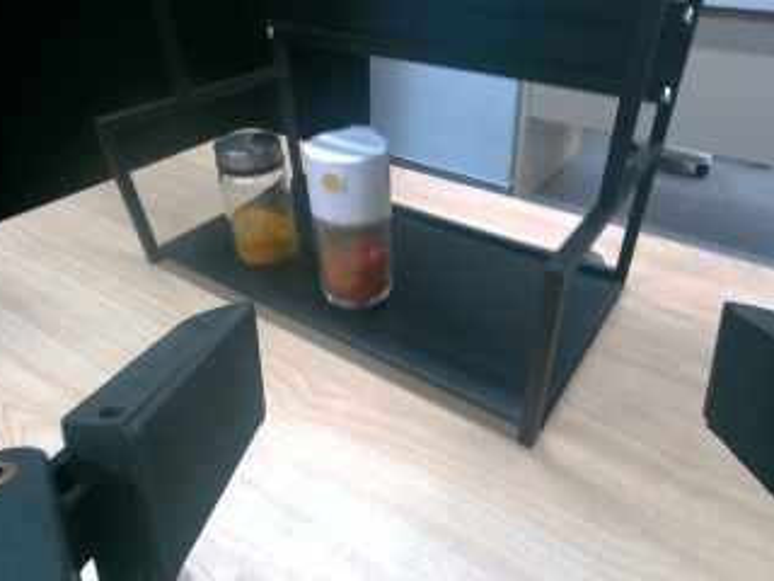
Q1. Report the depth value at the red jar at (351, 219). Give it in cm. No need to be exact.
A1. Approximately 36 centimetres.

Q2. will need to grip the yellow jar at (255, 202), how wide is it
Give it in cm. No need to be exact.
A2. Approximately 5 centimetres.

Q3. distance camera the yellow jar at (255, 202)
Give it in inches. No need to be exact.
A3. Approximately 17 inches.

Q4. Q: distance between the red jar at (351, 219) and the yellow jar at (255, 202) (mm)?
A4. Approximately 118 millimetres.

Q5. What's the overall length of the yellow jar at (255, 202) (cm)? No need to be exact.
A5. Approximately 11 centimetres.

